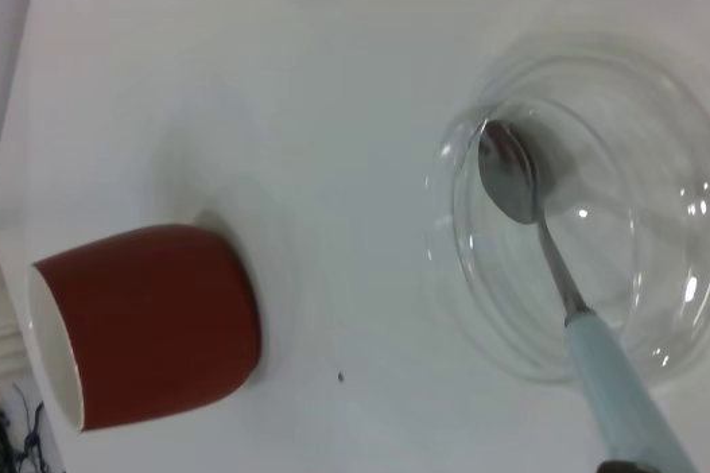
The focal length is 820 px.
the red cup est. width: 0.111 metres
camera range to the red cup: 0.354 metres
